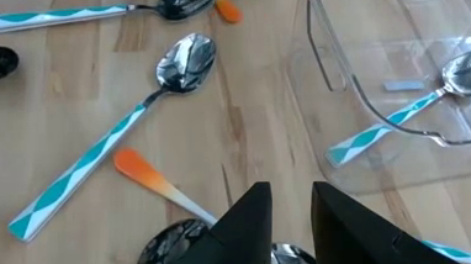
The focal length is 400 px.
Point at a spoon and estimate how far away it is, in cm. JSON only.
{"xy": [185, 63], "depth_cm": 32.1}
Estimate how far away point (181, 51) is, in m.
0.325
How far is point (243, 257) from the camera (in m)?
0.066
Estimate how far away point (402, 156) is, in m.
0.333
